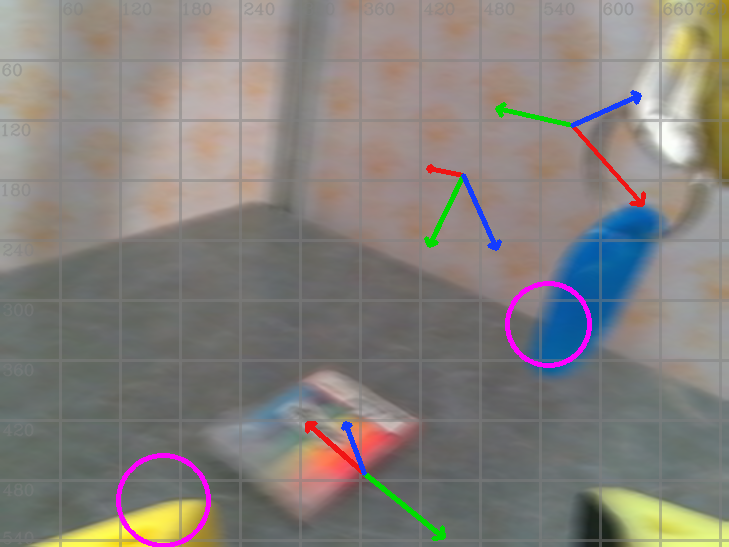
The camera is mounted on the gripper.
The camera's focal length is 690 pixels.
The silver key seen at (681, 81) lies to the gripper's right.
